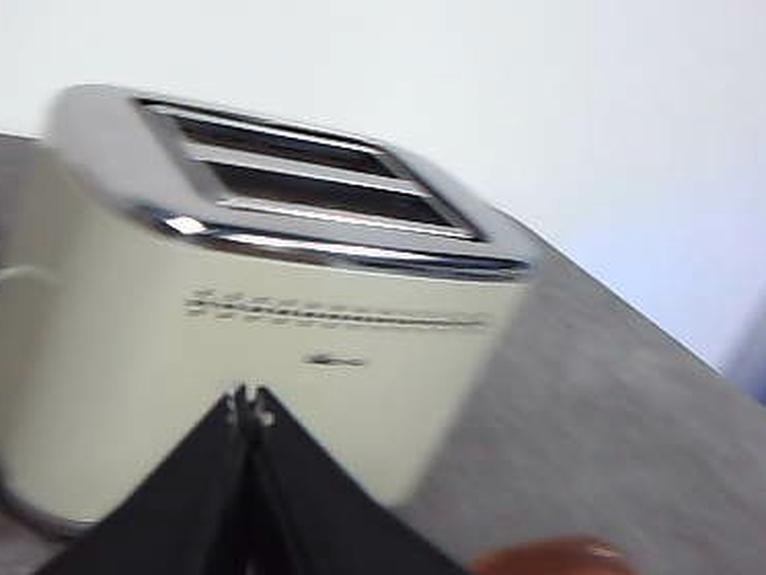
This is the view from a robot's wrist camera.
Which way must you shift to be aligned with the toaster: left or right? To reach the toaster, the hand has to go left.
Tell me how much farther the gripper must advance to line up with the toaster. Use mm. The forward distance from the fingertips along the gripper's pointing direction to the toaster is 227 mm.
